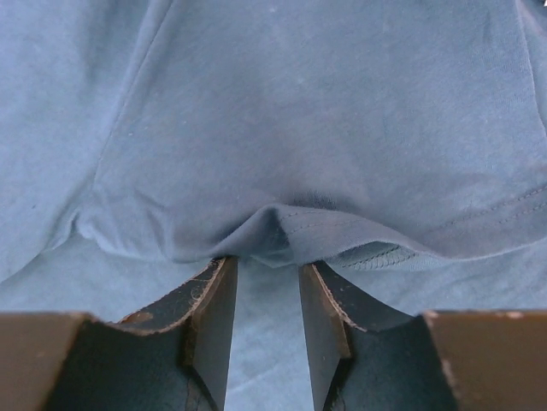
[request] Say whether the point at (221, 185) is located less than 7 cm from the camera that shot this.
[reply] no
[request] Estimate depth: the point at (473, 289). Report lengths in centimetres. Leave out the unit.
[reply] 15.9
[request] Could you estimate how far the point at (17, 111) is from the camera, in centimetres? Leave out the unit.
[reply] 14.7
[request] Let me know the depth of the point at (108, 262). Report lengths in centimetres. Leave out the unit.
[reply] 15.6
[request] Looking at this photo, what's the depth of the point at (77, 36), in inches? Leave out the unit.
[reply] 5.6
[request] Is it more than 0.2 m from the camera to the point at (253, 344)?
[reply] no
